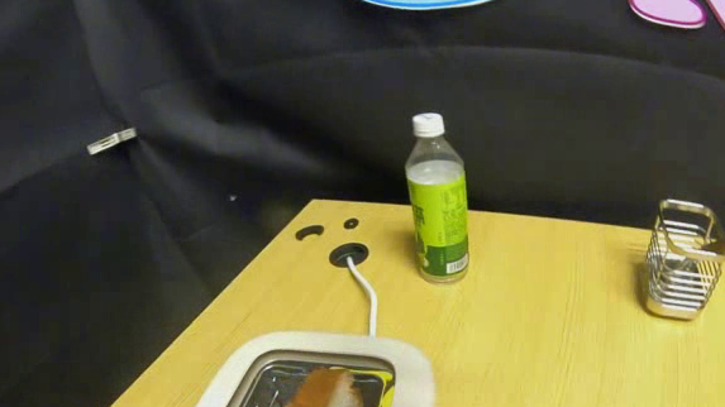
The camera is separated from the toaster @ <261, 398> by 18.2 cm.
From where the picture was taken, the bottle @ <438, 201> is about 43.9 cm away.
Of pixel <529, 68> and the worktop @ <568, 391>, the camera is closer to the worktop @ <568, 391>.
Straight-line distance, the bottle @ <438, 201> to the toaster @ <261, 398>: 31.0 cm.
